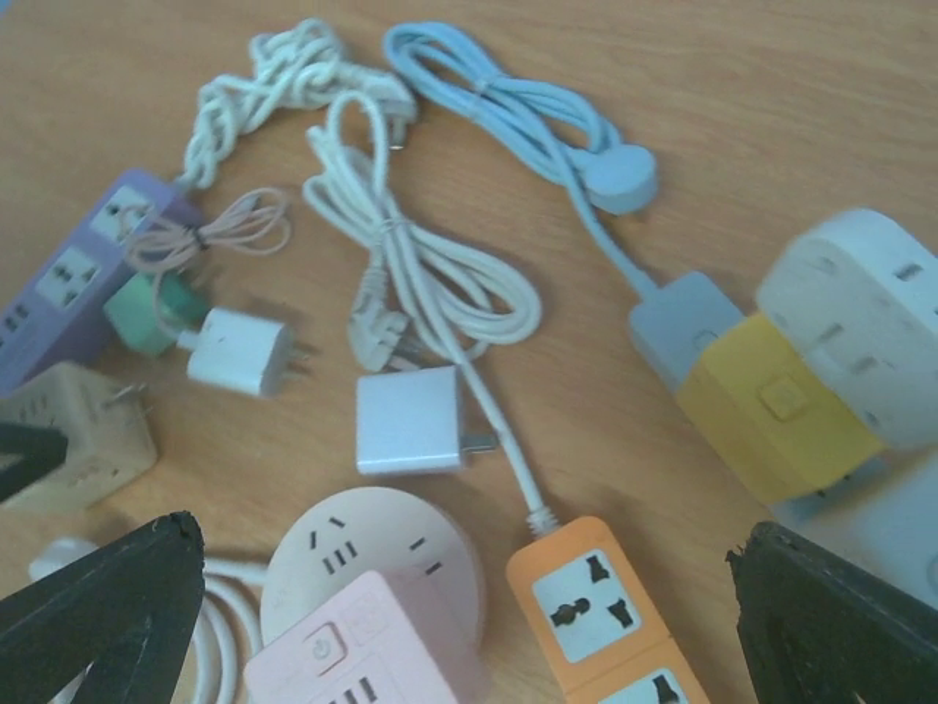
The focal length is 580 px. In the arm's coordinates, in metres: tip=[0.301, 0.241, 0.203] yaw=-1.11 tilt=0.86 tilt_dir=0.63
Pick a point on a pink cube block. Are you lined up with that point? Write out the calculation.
Pink cube block: pixel (365, 660)
Going straight down, the gripper lands at: (542, 571)
Offset right in the image ≈ -0.054 m
Offset up in the image ≈ -0.029 m
Image right, in the arm's axes = (cos(yaw), sin(yaw)) = (cos(-1.11), sin(-1.11)) = (0.445, -0.896)
Image up, in the arm's axes = (-sin(yaw), cos(yaw)) = (0.896, 0.445)
Move = offset right · image right + offset up · image up = -0.054 · (0.445, -0.896) + (-0.029) · (0.896, 0.445) = (-0.050, 0.035) m
New position = tip + move = (0.301, 0.241) + (-0.050, 0.035) = (0.251, 0.276) m
Distance to move = √((-0.050)² + 0.035²) = 0.061 m
Lined up (within 0.02 m)? 0.061 ≥ 0.02, so no
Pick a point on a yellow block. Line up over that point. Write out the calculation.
Yellow block: pixel (771, 404)
Going straight down, the gripper lands at: (542, 571)
Offset right in the image ≈ 0.083 m
Offset up in the image ≈ 0.051 m
Image right, in the arm's axes = (cos(yaw), sin(yaw)) = (cos(-1.11), sin(-1.11)) = (0.445, -0.896)
Image up, in the arm's axes = (-sin(yaw), cos(yaw)) = (0.896, 0.445)
Move = offset right · image right + offset up · image up = 0.083 · (0.445, -0.896) + 0.051 · (0.896, 0.445) = (0.083, -0.052) m
New position = tip + move = (0.301, 0.241) + (0.083, -0.052) = (0.384, 0.189) m
Distance to move = √(0.083² + (-0.052)²) = 0.098 m
Lined up before moving (within 0.02 m)? 0.098 ≥ 0.02, so no
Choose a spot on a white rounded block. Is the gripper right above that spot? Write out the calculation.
White rounded block: pixel (865, 302)
Going straight down, the gripper lands at: (542, 571)
Offset right in the image ≈ 0.097 m
Offset up in the image ≈ 0.065 m
Image right, in the arm's axes = (cos(yaw), sin(yaw)) = (cos(-1.11), sin(-1.11)) = (0.445, -0.896)
Image up, in the arm's axes = (-sin(yaw), cos(yaw)) = (0.896, 0.445)
Move = offset right · image right + offset up · image up = 0.097 · (0.445, -0.896) + 0.065 · (0.896, 0.445) = (0.101, -0.058) m
New position = tip + move = (0.301, 0.241) + (0.101, -0.058) = (0.402, 0.183) m
Distance to move = √(0.101² + (-0.058)²) = 0.116 m
Lined up (within 0.02 m)? 0.116 ≥ 0.02, so no
